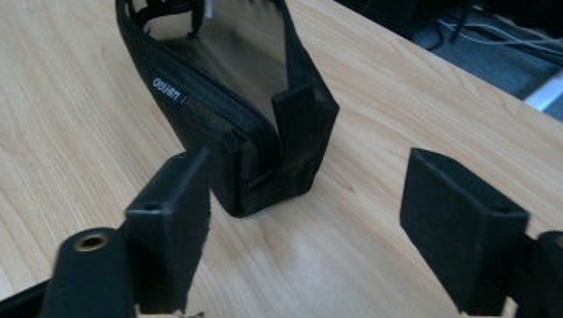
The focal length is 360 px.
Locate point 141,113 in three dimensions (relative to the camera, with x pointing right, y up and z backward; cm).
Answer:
(-10.0, 3.3, -25.0)

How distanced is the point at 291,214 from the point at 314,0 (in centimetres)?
28.8

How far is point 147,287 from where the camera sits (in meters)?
0.072

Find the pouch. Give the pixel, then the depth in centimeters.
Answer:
[227,97], 16.4 centimeters

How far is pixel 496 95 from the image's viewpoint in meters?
0.306

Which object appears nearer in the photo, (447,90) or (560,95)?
(447,90)

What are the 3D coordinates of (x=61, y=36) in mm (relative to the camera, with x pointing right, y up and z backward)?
(-195, 108, -307)

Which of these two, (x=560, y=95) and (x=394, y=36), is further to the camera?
(x=560, y=95)

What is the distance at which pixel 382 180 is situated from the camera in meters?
0.230

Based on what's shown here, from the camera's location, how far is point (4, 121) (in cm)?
23.2

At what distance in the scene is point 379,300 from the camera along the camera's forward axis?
0.577 ft

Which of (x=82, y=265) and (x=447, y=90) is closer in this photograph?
(x=82, y=265)

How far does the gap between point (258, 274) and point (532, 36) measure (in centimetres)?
187.0

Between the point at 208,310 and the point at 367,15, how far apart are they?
4.632 feet

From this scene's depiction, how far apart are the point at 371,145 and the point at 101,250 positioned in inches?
8.29

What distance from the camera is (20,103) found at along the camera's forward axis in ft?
0.804

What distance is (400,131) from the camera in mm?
263

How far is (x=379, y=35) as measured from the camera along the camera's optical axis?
359 millimetres
